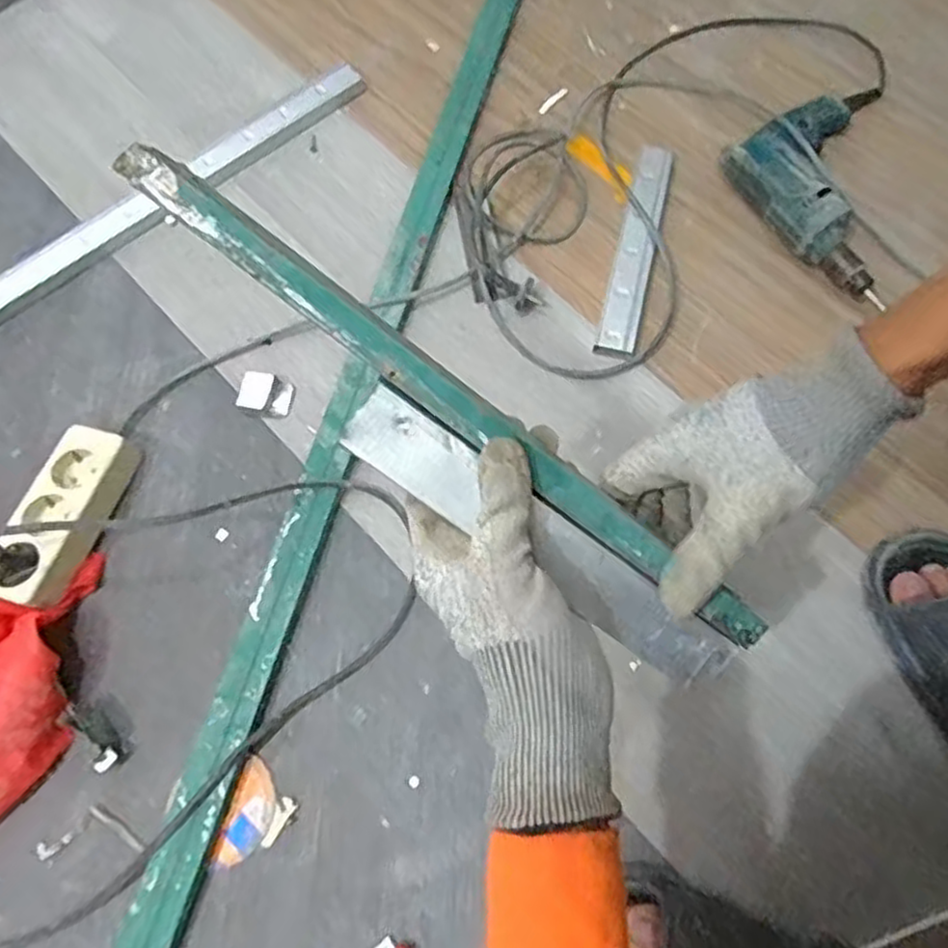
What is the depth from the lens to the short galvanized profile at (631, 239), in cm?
74.5
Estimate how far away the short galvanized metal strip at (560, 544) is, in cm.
36.1
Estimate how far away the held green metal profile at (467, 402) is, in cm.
35.8
